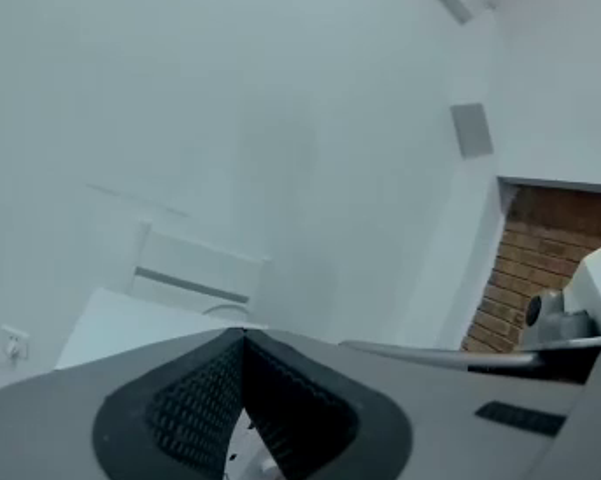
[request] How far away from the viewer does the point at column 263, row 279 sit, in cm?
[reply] 74.7 cm from the camera.
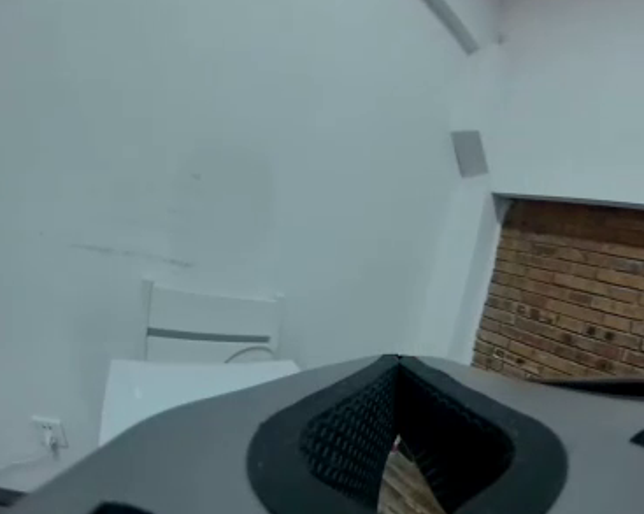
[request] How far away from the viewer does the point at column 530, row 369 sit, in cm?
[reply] 88.8 cm from the camera.
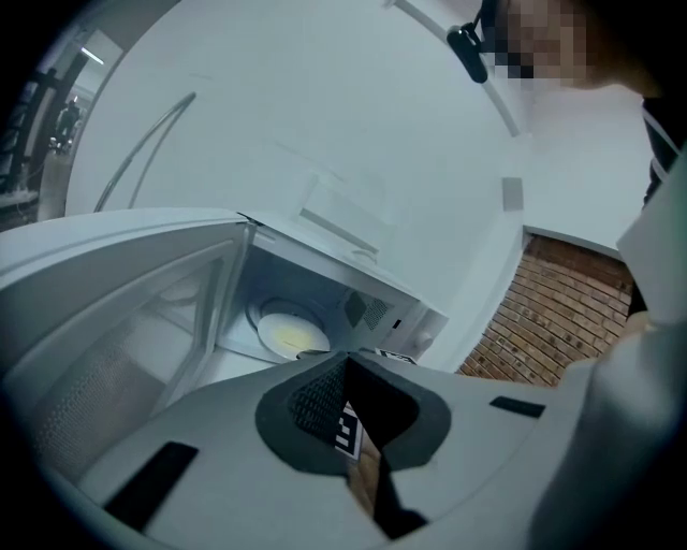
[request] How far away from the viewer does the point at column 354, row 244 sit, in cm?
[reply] 57.5 cm from the camera.
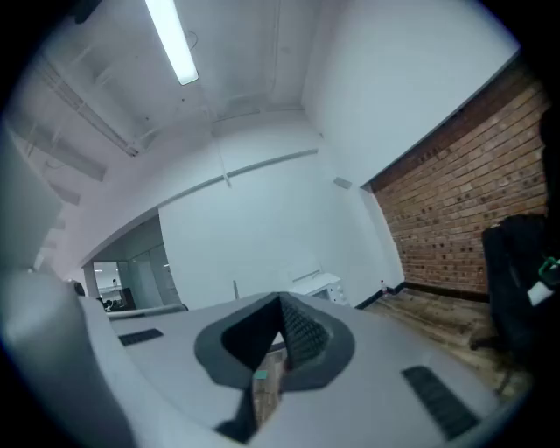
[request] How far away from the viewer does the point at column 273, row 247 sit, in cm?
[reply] 137.4 cm from the camera.
